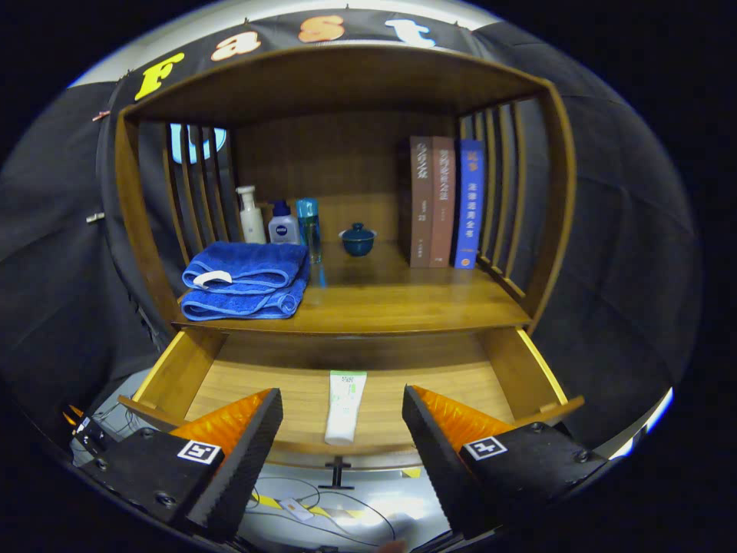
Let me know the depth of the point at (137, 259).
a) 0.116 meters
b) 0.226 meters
b
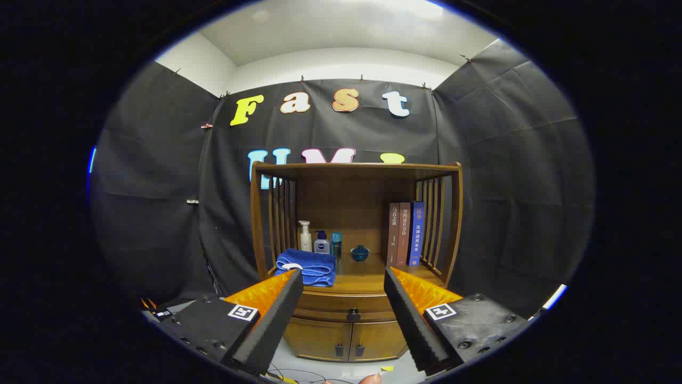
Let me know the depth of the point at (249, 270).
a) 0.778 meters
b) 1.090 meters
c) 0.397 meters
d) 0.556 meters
b
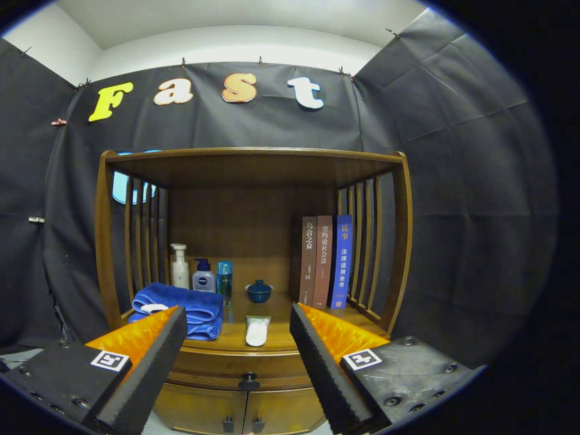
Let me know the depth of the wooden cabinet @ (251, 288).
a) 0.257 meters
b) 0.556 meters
b
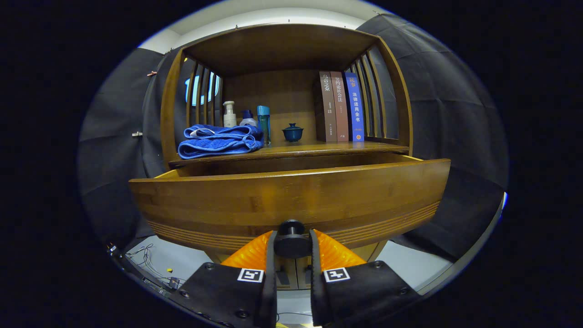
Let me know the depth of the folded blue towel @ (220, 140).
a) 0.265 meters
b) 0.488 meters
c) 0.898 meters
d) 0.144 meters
a
